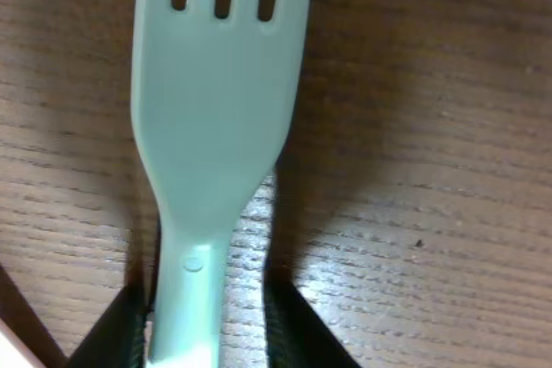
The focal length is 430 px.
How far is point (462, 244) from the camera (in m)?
0.086
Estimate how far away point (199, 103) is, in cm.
6.7
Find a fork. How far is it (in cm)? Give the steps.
Pixel: (216, 66)
Edge pixels: (135, 138), (280, 150)
Span in the image = sqrt((280 - 135)^2 + (150 - 138)^2) = 145 px
True span ≈ 2.3 cm
Depth = focal length * true span / span in the image = 430 * 2.3 / 145 = 6.8 cm
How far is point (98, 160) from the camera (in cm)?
8.1
